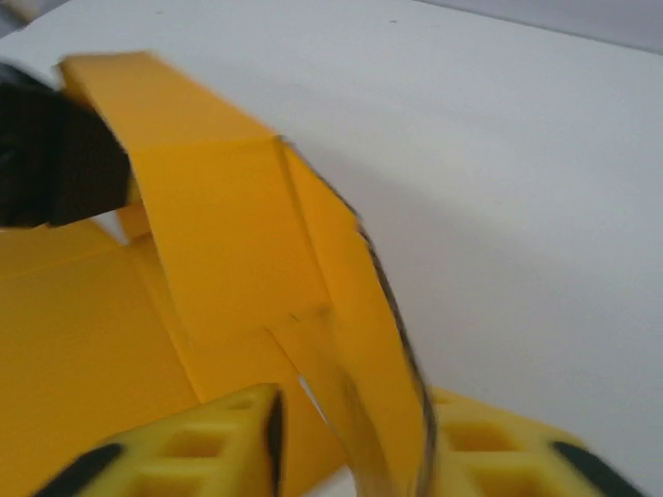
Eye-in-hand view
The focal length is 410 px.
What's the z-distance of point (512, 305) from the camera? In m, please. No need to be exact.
approximately 0.25 meters
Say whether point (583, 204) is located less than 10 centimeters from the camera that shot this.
nope
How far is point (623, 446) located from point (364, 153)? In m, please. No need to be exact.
approximately 0.26 meters
